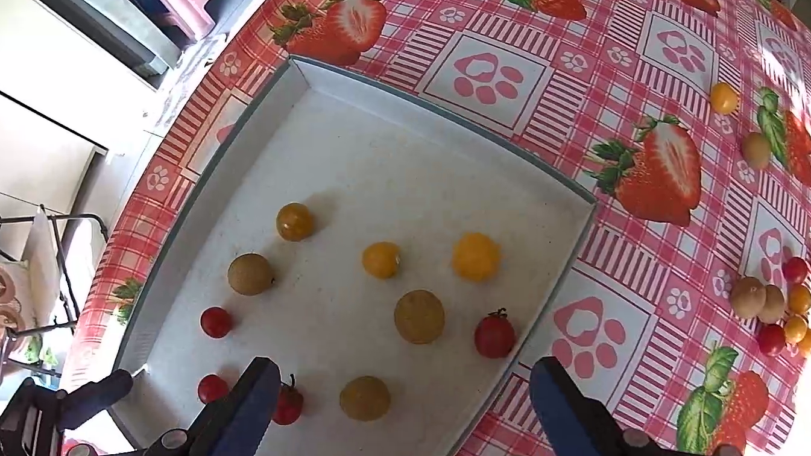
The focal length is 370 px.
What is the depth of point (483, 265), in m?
0.183
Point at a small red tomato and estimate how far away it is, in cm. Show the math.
Position in the image: (495, 336)
Edges: (475, 345), (512, 328)
Size in pixels = sqrt((512 - 475)^2 + (345 - 328)^2) = 41 px
Real size ≈ 2.1 cm
Distance = focal length * real size / size in pixels = 370 * 2.1 / 41 = 19.0 cm
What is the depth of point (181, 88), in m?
0.996
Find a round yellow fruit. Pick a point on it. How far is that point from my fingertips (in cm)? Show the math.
Where the fingertips would meet: at (407, 366), depth ≈ 12.9 cm
Round yellow fruit: at (474, 262), depth ≈ 18.3 cm
Forward = object depth - fingertip depth = 18.3 - 12.9 = 5.4 cm
Right of the fingertips ≈ 3.4 cm
Down from the fingertips ≈ -3.7 cm
Total distance = sqrt(forward^2 + right^2 + down^2) = sqrt(5.4^2 + 3.4^2 + (-3.7)^2) = 7.4 cm
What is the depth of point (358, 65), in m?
0.237
